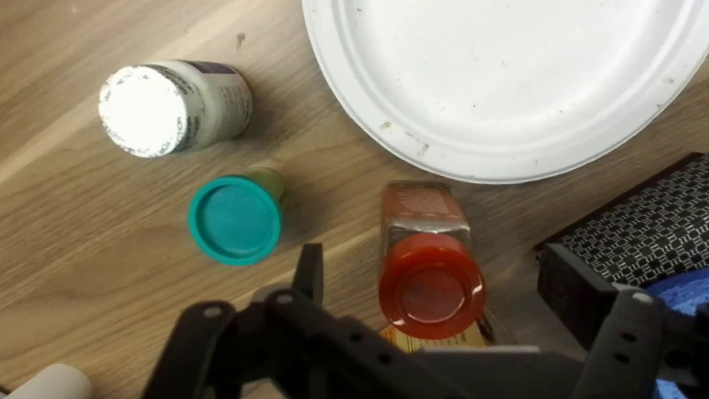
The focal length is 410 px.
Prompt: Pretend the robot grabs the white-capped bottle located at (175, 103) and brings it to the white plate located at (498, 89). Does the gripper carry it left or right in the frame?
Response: Right.

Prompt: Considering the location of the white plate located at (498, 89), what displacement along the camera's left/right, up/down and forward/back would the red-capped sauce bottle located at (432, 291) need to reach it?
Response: 2.1 in right / 4.1 in up / 2.8 in forward.

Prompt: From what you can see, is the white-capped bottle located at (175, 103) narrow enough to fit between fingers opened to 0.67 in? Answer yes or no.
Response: No.

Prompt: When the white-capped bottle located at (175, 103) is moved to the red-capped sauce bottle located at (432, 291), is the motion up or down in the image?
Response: Down.

